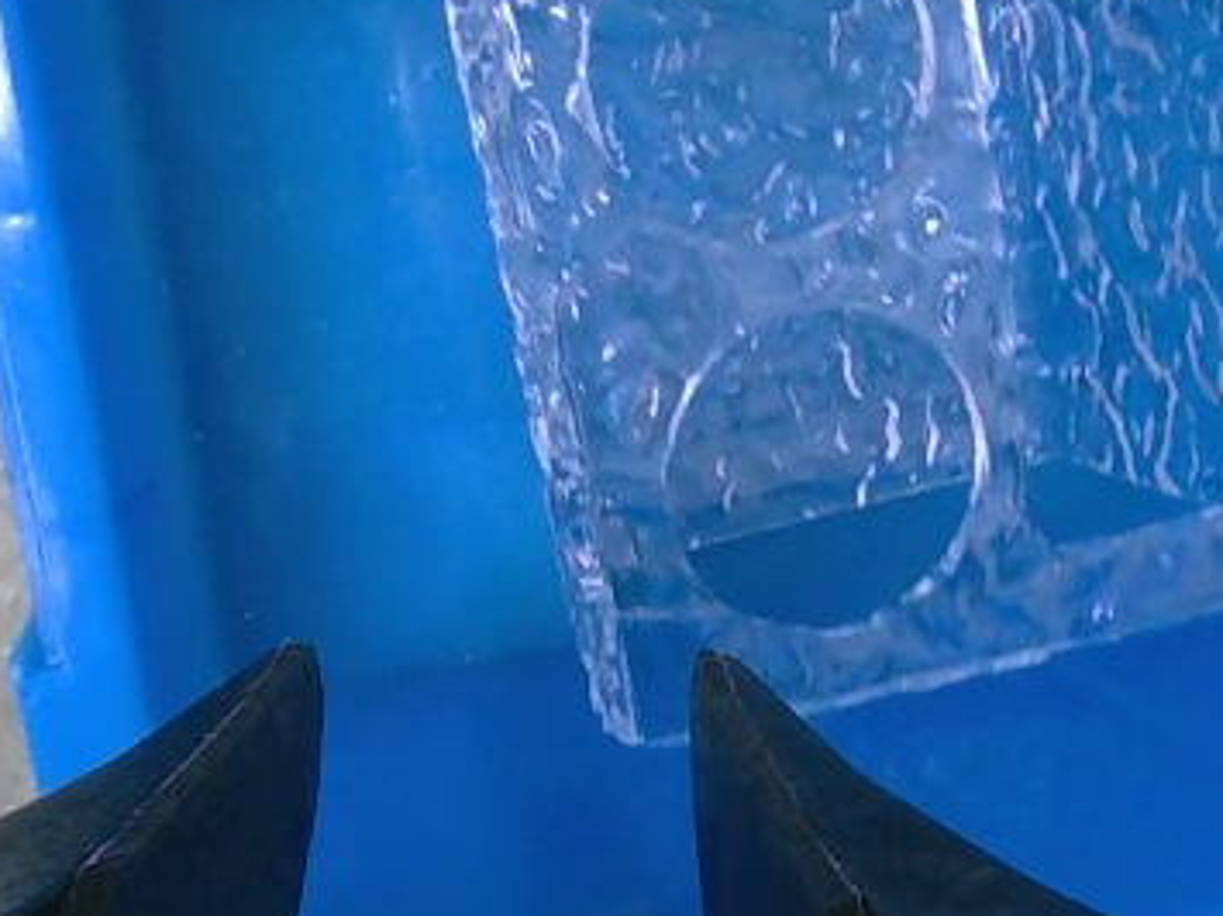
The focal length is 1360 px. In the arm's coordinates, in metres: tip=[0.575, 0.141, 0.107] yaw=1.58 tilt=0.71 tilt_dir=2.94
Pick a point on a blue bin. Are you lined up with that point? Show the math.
Blue bin: at (5, 321)
Going straight down, the gripper lands at: (433, 540)
Gap right in the image: about -0.056 m
Gap up in the image: about 0.040 m
Image right, in the arm's axes = (cos(yaw), sin(yaw)) = (cos(1.58), sin(1.58)) = (-0.009, 1.000)
Image up, in the arm's axes = (-sin(yaw), cos(yaw)) = (-1.000, -0.009)
Move = gap right * image right + gap up * image up = -0.056 * (-0.009, 1.000) + 0.040 * (-1.000, -0.009) = (-0.039, -0.056) m
Target = tip + move = (0.575, 0.141) + (-0.039, -0.056) = (0.536, 0.085) m
Length of the move = sqrt((-0.039)^2 + (-0.056)^2) = 0.068 m
Lined up (within 0.02 m)? 0.068 >= 0.02, so no
